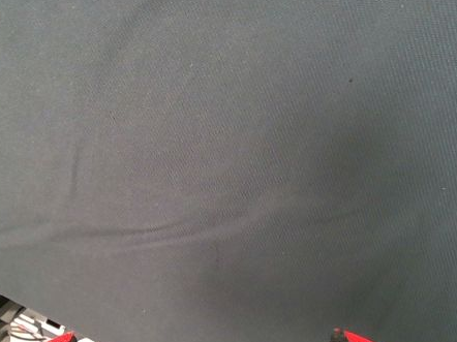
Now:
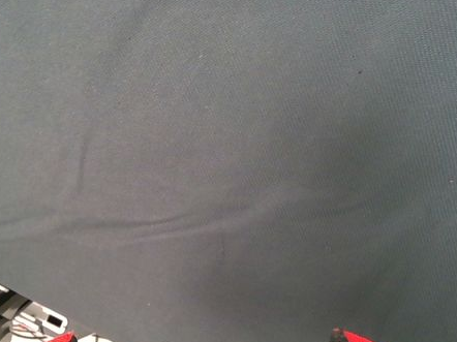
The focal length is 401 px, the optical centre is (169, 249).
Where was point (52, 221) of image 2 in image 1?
[45, 229]
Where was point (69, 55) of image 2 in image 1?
[60, 64]
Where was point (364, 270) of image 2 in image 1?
[358, 276]
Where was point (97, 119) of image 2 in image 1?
[89, 128]
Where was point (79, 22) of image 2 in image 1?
[69, 31]
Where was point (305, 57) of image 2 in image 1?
[296, 65]
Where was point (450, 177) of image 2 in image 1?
[442, 184]
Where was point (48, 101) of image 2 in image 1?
[39, 111]
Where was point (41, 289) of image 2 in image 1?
[35, 297]
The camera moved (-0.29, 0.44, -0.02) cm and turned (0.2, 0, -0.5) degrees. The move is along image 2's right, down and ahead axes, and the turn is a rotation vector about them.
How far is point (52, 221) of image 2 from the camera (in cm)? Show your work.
Same point in image 1: (45, 229)
Lens distortion: small
With the camera's turn undone = (45, 229) rotated by (-0.2, 0, 0.5) degrees = (45, 229)
Shift in y = 229 - 221 = 8 px, too small to triangulate
Depth by eye: about 20.6 cm
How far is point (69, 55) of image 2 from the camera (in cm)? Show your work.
Same point in image 1: (60, 64)
Lens distortion: small
With the camera's turn undone = (60, 64) rotated by (-0.2, 0, 0.5) degrees = (62, 65)
Shift in y = 65 - 55 = 10 px
Pixels from centre = 65 - 249 = -184 px
Depth = (focal length * move down - pixels from centre * move ahead) / shift = (401 * 0.44 - (-184) * (-0.02)) / 10 = (176.44 - 3.68) / 10 = 172.76 / 10 = 17.3 cm
